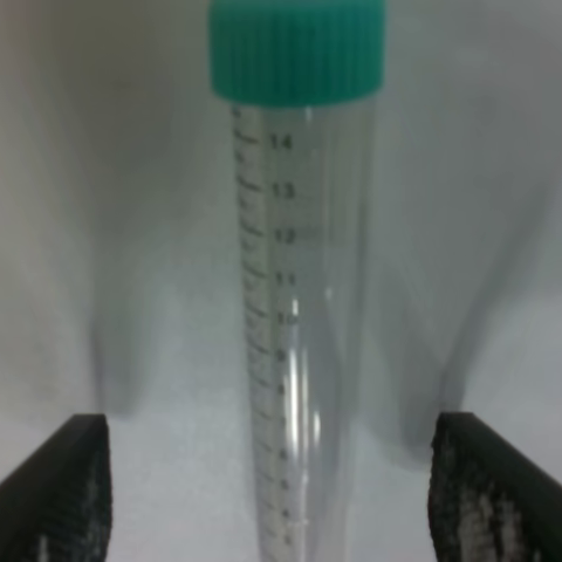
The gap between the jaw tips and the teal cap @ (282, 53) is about 67 mm.
